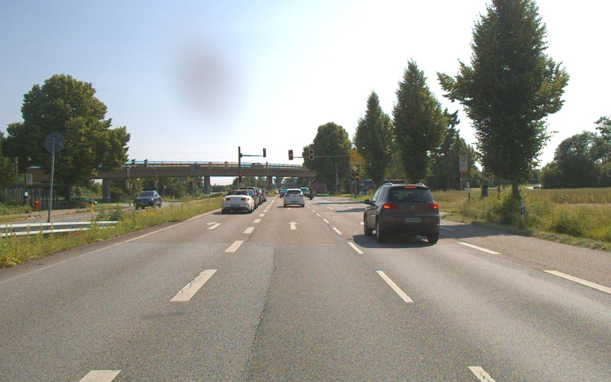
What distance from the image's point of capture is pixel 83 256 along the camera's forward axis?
1286cm

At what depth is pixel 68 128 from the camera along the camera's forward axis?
2415 inches

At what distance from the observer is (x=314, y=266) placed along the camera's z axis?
1149cm

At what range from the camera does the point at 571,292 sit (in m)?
8.76

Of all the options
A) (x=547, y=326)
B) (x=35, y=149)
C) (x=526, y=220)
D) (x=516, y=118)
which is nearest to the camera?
(x=547, y=326)

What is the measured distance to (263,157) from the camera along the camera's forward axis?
255ft

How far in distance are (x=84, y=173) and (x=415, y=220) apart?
59.5 meters

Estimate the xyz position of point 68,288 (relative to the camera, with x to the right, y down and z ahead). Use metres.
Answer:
(-3.71, 1.45, 8.89)

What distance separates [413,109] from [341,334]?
41020 millimetres

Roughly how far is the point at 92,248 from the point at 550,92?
20260 mm

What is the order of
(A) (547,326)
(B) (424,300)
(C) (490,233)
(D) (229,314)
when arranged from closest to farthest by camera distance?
(A) (547,326) → (D) (229,314) → (B) (424,300) → (C) (490,233)

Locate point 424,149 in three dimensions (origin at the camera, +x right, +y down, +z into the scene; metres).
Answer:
(9.75, -3.23, 46.59)

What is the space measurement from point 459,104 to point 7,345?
25410mm

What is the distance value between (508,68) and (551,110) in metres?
2.76

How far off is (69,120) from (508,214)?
50868 millimetres

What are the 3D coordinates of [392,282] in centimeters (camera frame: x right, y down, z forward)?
(146, 146, 952)

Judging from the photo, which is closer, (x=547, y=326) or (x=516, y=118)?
(x=547, y=326)

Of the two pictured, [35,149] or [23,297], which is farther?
[35,149]

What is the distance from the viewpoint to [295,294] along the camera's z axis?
8422 millimetres

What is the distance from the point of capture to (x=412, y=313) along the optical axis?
7178mm

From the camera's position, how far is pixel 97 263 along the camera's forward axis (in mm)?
11796

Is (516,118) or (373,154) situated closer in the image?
(516,118)

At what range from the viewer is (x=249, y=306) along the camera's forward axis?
749 centimetres
